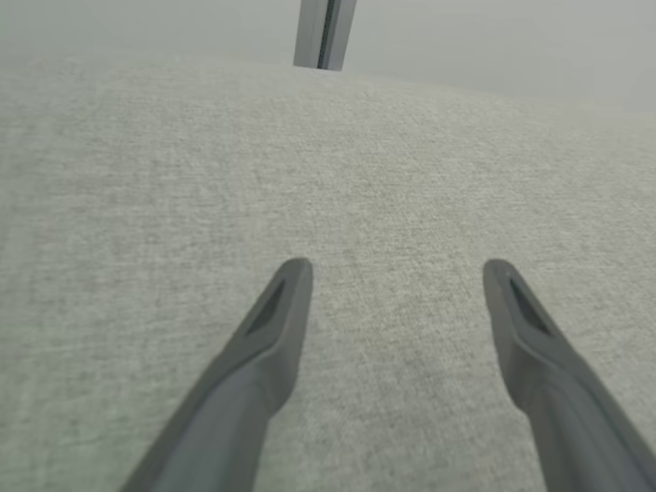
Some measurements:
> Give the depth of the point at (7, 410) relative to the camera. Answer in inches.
3.9 in or so.
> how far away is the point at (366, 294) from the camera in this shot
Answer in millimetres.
The point at (366, 294) sits about 133 mm away.
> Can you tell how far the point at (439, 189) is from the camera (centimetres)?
About 17.9 cm from the camera.
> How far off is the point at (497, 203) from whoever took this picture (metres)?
0.179 m.
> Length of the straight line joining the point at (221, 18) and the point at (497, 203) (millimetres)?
approx 449 mm
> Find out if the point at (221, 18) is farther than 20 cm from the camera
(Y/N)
Y
